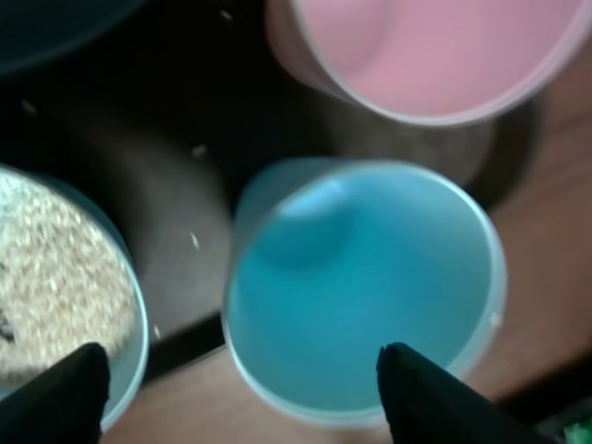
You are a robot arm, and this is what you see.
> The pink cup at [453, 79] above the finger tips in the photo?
yes
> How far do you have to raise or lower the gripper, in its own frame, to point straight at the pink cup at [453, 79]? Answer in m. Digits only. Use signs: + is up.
0.061
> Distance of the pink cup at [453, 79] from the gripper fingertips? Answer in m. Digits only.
0.086
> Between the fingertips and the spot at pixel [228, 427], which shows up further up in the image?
the fingertips
